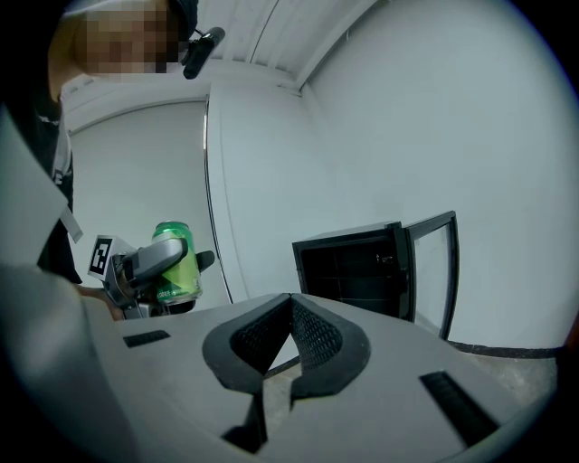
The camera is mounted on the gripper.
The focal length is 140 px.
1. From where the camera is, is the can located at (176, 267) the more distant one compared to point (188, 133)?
No.
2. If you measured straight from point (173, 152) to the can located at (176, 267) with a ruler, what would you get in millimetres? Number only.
1258
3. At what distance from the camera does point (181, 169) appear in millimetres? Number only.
856
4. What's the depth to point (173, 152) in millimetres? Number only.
826
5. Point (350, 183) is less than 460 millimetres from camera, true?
No.
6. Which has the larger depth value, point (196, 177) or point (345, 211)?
point (345, 211)
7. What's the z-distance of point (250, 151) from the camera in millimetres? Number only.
916
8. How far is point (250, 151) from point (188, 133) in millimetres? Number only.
646
